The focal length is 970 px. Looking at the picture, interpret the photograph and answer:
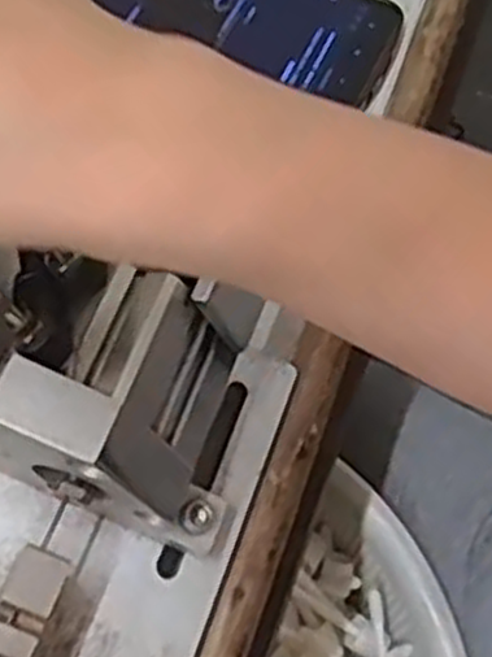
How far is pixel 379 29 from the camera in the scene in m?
0.479

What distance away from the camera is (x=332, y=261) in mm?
227

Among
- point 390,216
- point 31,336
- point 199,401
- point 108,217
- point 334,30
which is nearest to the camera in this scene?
point 108,217

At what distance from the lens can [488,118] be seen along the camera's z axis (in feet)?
4.741

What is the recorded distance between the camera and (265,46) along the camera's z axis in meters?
0.480

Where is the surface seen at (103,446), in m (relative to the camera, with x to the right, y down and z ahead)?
(-0.042, 0.034, 0.294)

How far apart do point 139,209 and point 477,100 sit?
52.78 inches

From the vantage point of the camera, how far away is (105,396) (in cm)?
29.7

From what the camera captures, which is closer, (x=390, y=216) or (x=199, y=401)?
(x=390, y=216)

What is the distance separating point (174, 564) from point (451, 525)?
0.252 meters

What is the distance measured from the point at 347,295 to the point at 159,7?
0.301 meters

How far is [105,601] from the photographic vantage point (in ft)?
1.136

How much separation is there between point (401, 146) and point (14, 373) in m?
0.134

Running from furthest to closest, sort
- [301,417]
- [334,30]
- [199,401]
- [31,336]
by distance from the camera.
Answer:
[334,30] > [301,417] > [199,401] > [31,336]

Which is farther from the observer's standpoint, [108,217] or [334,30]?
[334,30]

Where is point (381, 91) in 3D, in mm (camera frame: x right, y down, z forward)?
(67, -117, 468)

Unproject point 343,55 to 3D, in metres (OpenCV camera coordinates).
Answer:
(0.049, -0.136, 0.471)

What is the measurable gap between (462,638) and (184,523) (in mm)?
248

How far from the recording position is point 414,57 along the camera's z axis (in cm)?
47.7

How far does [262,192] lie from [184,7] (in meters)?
0.305

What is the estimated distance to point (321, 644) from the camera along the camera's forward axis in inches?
22.56

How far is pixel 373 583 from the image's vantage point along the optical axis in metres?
0.569

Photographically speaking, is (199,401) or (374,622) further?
(374,622)
